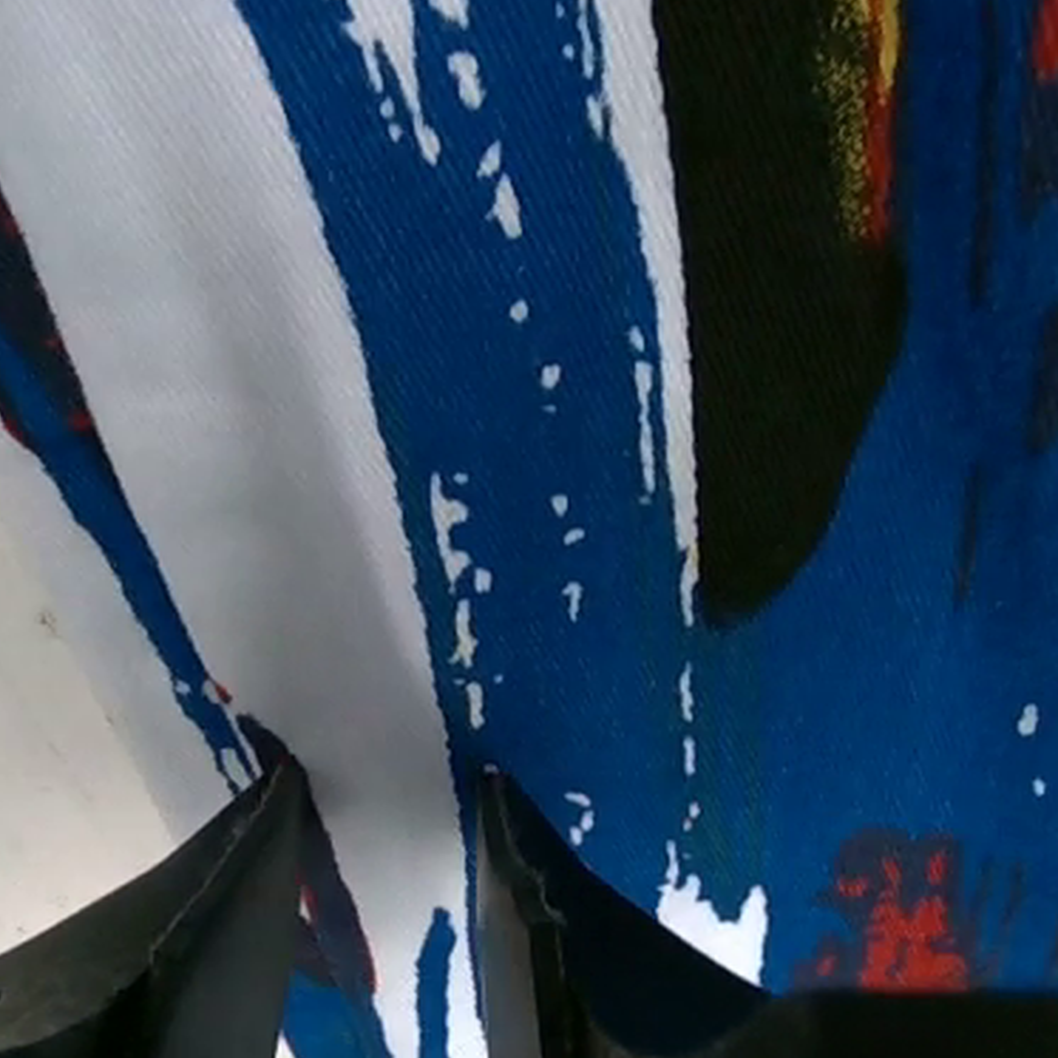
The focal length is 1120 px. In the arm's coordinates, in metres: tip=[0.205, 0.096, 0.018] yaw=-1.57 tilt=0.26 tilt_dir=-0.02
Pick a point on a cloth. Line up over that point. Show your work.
Cloth: pixel (755, 415)
Going straight down, the gripper lands at: (385, 788)
Offset right in the image ≈ 0.040 m
Offset up in the image ≈ 0.056 m
Image right, in the arm's axes = (cos(yaw), sin(yaw)) = (cos(-1.57), sin(-1.57)) = (0.001, -1.000)
Image up, in the arm's axes = (-sin(yaw), cos(yaw)) = (1.000, 0.001)
Move = offset right * image right + offset up * image up = 0.040 * (0.001, -1.000) + 0.056 * (1.000, 0.001) = (0.056, -0.040) m
Target = tip + move = (0.205, 0.096) + (0.056, -0.040) = (0.261, 0.056) m
Length of the move = sqrt(0.056^2 + (-0.040)^2) = 0.069 m
Lined up already (within 0.02 m)? 0.069 >= 0.02, so no
